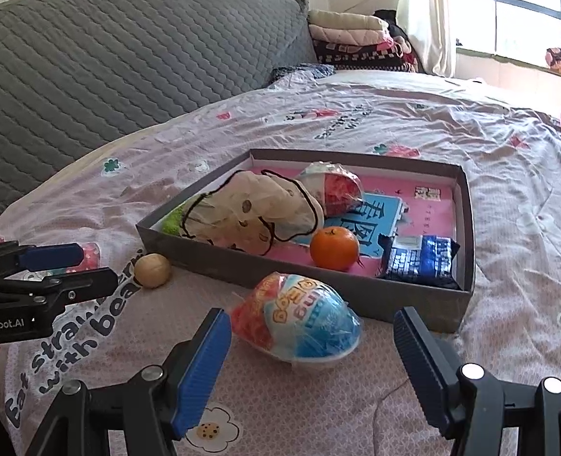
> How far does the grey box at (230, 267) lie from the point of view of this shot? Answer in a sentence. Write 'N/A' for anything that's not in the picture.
The grey box at (230, 267) sits about 23.3 cm away.
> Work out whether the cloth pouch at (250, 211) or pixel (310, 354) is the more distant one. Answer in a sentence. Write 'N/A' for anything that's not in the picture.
I think the cloth pouch at (250, 211).
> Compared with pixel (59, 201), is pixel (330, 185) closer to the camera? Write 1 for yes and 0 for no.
1
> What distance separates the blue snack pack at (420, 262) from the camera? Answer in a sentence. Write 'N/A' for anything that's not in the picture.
I'd say 18.3 cm.
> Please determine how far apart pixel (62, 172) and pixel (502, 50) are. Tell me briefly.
About 374.3 cm apart.
